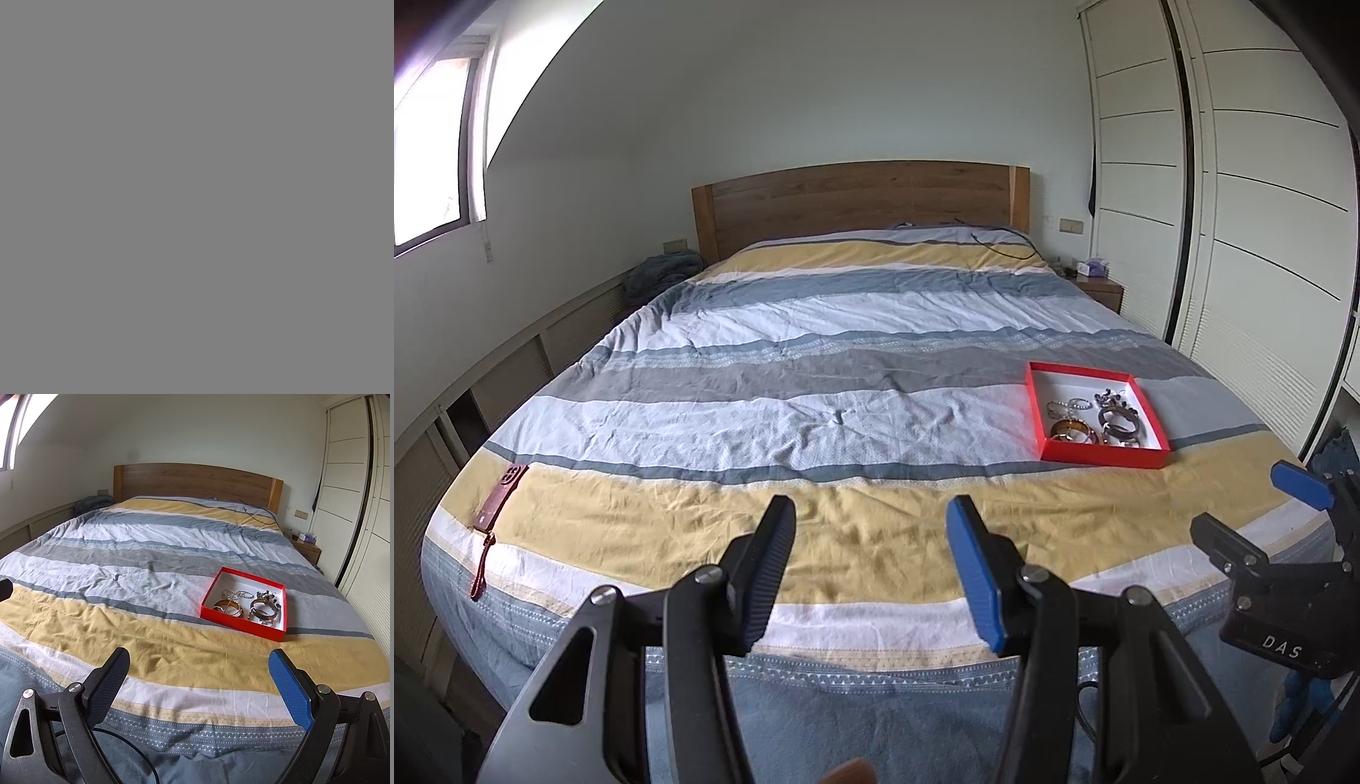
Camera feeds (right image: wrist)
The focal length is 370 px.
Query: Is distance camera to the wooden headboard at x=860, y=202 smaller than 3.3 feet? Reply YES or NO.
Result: NO
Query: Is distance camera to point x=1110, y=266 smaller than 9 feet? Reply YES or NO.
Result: YES
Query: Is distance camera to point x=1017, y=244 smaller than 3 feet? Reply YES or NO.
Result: NO
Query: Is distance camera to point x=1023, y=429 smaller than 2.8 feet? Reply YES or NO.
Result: YES
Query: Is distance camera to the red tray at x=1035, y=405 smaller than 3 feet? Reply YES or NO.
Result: YES
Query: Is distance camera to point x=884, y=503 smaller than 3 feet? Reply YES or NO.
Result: YES
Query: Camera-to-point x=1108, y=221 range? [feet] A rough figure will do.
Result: ~5 feet
